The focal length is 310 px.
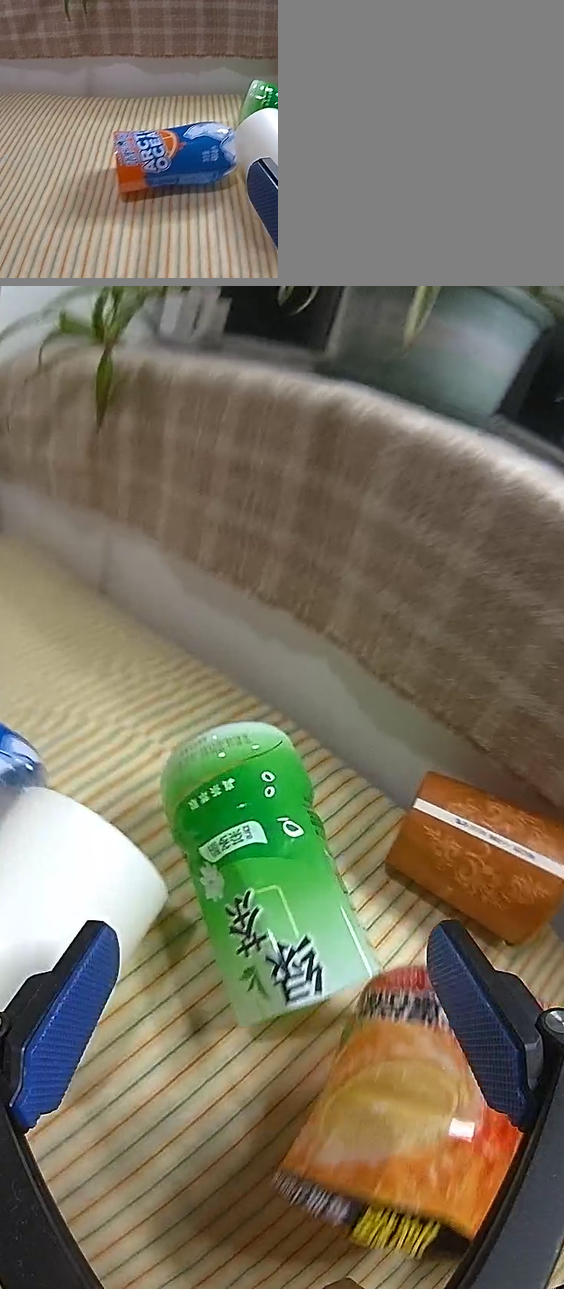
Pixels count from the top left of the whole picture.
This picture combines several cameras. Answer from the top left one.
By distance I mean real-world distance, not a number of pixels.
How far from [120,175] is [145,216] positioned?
2.01 inches

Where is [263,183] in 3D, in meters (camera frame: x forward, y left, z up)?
(0.101, -0.043, -0.017)

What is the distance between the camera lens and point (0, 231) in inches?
11.11

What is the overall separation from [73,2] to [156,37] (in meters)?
0.134

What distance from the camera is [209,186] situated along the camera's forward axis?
13.13 inches

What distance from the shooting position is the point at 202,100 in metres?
0.475

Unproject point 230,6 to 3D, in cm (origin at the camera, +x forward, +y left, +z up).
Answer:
(40.4, -13.7, 18.6)

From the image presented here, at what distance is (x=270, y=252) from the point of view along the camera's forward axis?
0.261 meters

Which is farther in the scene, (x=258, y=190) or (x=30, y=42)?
(x=30, y=42)

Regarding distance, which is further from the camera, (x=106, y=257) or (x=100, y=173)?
(x=100, y=173)

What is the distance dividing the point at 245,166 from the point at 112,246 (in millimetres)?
156

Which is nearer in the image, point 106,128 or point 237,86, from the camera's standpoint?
point 106,128

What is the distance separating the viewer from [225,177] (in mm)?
343

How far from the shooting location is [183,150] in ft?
0.983

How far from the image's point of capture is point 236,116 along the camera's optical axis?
434 millimetres

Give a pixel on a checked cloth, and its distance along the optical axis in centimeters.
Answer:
(157, 16), 41.8 centimeters

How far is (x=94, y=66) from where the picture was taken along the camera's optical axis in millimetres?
478

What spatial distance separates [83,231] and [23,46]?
317 millimetres
